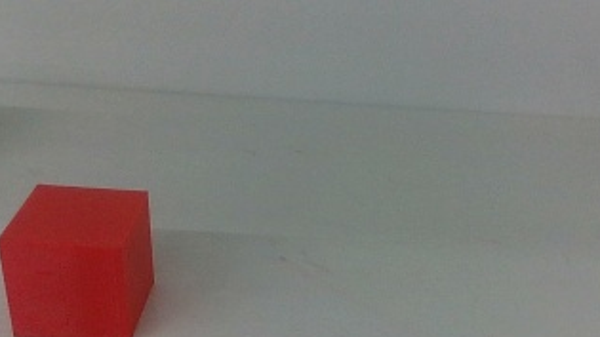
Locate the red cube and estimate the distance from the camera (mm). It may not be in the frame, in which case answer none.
(x=79, y=263), 363 mm
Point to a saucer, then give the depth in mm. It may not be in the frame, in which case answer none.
none
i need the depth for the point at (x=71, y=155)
535 mm.
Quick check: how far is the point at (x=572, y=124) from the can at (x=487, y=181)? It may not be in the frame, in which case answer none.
none
